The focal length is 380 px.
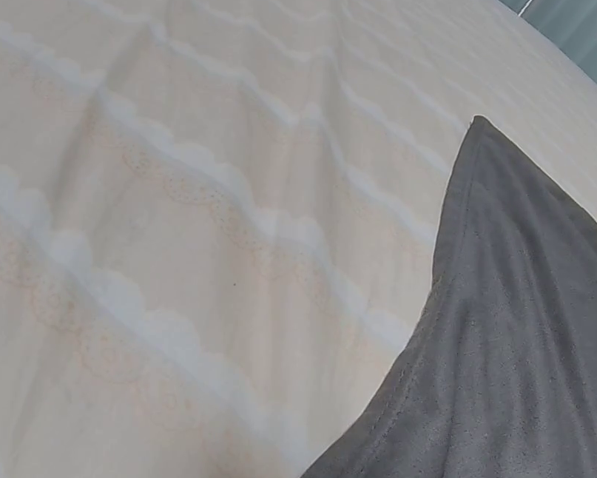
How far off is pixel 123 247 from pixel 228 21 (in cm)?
23.9

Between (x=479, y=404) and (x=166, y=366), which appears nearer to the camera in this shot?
(x=166, y=366)

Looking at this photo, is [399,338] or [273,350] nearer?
[273,350]

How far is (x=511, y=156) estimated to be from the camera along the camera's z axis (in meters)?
0.314

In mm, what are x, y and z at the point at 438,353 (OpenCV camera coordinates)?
(65, 52, 167)

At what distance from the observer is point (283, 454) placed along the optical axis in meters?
0.124

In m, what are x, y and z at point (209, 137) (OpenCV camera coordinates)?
(-0.048, -0.055, 0.215)

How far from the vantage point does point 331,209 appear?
209mm

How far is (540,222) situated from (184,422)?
0.285m

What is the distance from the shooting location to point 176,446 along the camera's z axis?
117 mm

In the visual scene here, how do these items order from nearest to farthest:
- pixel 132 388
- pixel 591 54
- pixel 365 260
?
pixel 132 388 < pixel 365 260 < pixel 591 54

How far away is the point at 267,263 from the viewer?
0.174m

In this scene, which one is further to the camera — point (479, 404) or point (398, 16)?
point (398, 16)

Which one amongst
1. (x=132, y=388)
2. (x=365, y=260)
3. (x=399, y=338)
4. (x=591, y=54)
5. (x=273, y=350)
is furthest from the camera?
(x=591, y=54)

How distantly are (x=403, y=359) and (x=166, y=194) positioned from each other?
13.3cm

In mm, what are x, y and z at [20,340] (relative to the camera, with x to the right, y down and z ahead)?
(-102, 30, 124)

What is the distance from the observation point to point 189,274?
0.159 meters

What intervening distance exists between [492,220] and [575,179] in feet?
0.758

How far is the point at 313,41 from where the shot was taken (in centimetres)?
32.9

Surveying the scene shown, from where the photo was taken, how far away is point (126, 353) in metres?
0.132

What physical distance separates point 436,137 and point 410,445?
246 mm

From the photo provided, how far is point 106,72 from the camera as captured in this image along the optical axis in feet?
0.742
